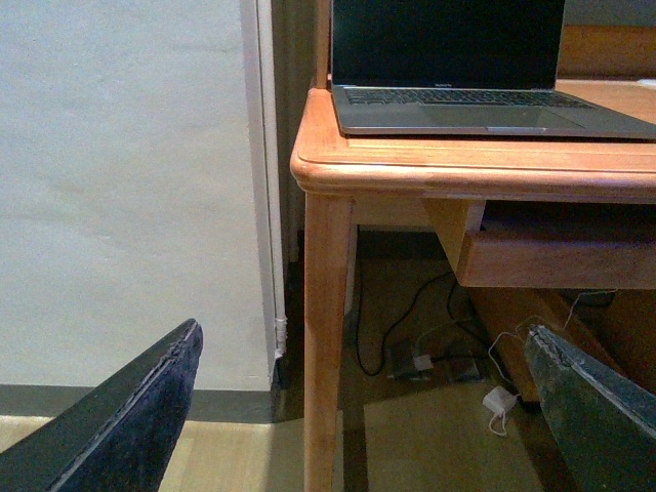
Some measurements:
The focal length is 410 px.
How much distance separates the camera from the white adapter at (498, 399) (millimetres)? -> 1005 mm
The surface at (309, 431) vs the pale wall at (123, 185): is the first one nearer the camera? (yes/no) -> yes
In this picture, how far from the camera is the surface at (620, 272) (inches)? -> 13.4 in
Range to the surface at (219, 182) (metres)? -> 0.642 m
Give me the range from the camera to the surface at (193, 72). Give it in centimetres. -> 55.8 cm
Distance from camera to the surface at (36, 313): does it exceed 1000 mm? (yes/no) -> no
